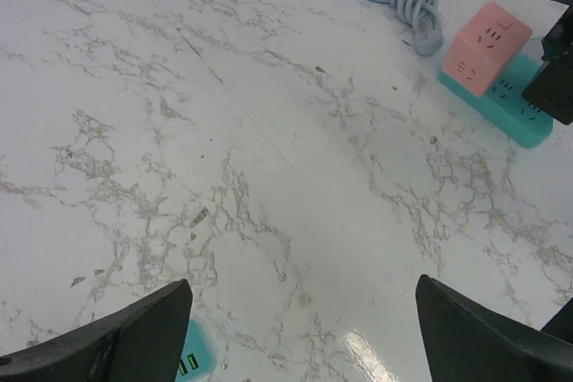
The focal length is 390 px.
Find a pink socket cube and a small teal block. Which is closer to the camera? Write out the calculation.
Pink socket cube: pixel (492, 38), depth ≈ 40.9 cm
Small teal block: pixel (503, 105), depth ≈ 45.4 cm
Comparison: 40.9 < 45.4
Closer to the camera: pink socket cube
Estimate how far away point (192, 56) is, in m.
0.467
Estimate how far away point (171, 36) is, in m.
0.475
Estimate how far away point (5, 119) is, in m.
0.412
